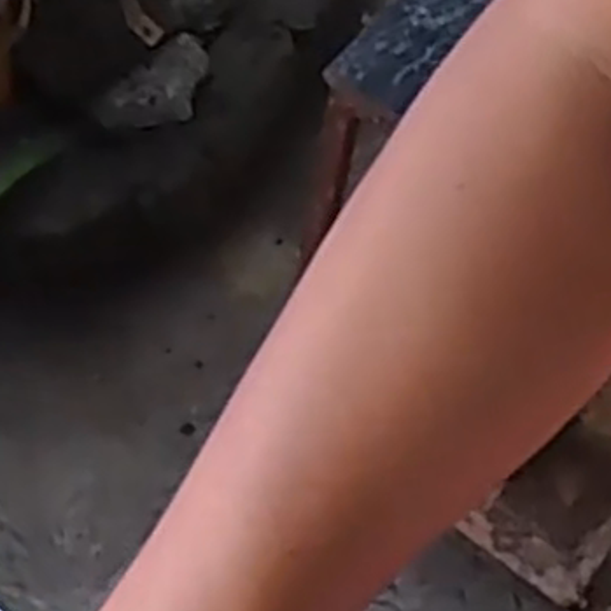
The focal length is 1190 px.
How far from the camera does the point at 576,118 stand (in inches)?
11.78

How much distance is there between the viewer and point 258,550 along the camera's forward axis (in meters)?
0.31

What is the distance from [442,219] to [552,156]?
31 mm

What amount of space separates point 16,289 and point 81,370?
11.8 cm

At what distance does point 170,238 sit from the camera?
1.38m

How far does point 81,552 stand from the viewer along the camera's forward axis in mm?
1225

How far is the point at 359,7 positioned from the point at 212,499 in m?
1.38

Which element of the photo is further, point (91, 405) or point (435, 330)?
point (91, 405)

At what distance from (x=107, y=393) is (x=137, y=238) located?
7.00 inches

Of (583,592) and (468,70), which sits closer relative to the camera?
(468,70)

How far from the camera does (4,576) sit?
1198 millimetres

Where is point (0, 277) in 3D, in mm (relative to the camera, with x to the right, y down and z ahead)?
(-334, -31, 1289)

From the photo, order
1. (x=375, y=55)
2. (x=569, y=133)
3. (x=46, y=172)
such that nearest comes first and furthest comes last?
(x=569, y=133) → (x=375, y=55) → (x=46, y=172)

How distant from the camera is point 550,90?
0.30 m

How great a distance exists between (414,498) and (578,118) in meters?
0.11

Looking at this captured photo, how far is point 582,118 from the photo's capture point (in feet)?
0.98

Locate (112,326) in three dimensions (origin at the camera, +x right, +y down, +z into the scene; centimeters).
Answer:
(-22.0, 2.4, 135.3)

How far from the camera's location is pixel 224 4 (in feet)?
4.78

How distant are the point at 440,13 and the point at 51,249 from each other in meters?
0.58

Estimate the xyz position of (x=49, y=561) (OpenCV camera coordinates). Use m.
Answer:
(-0.263, 0.263, 1.215)

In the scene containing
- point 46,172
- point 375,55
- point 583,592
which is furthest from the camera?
point 46,172

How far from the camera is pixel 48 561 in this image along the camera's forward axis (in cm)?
121.5

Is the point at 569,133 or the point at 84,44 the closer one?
the point at 569,133
